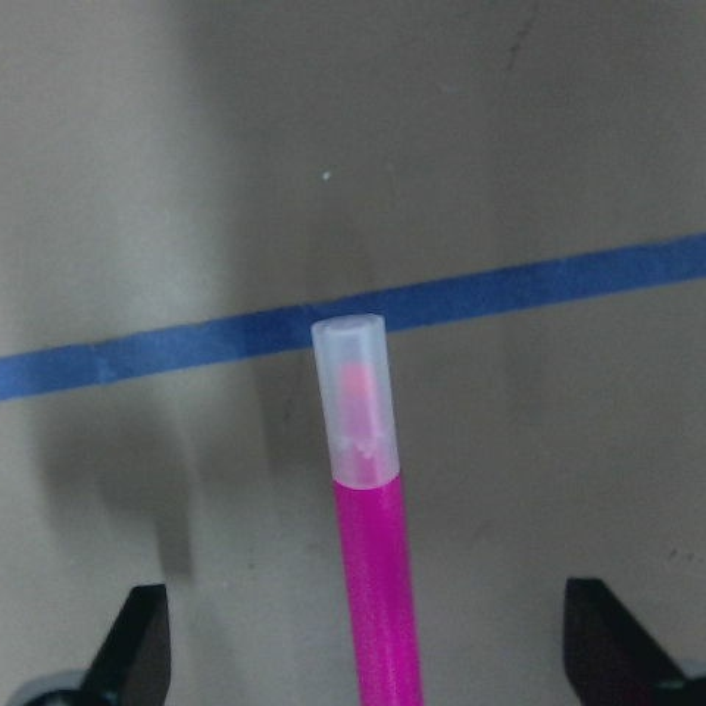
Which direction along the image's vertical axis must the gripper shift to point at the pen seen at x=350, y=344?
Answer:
up
